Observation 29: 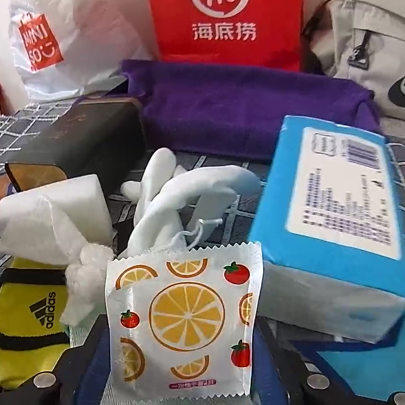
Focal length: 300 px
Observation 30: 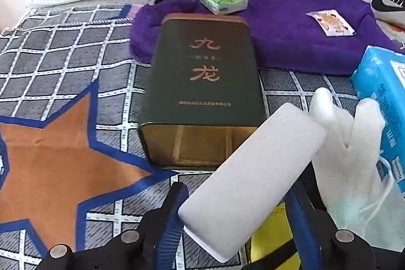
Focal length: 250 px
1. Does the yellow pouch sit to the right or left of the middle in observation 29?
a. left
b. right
a. left
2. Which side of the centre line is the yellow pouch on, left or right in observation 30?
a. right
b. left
a. right
